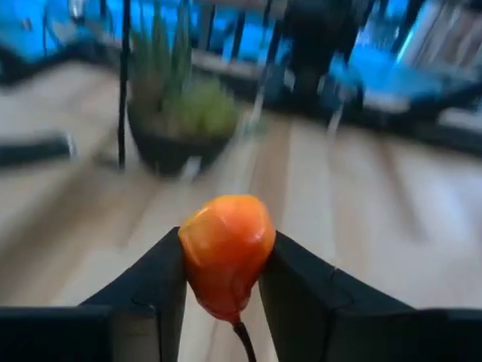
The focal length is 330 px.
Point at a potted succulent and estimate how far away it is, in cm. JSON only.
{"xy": [181, 107], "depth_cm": 27.7}
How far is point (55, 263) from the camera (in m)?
0.217
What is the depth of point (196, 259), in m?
0.088
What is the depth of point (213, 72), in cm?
52.6
